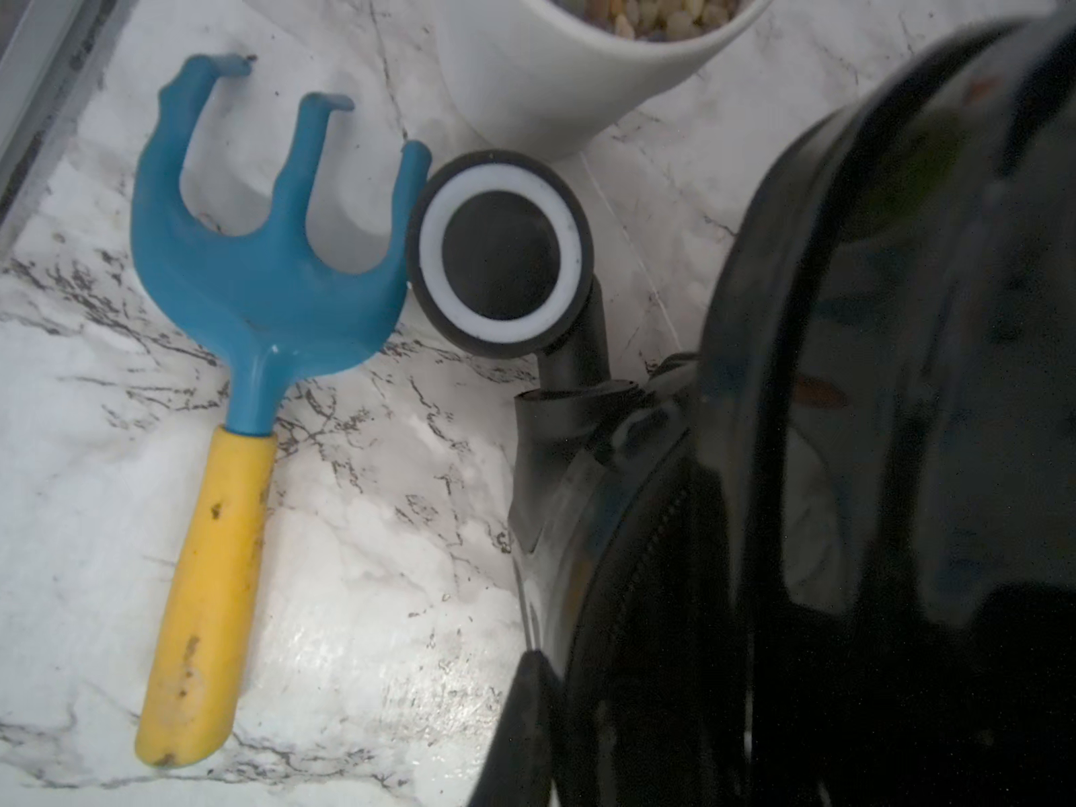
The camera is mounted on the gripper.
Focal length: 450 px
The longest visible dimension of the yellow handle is 9.8 cm.
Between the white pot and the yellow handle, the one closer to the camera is the white pot.
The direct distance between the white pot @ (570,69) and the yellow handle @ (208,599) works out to 17.2 cm.
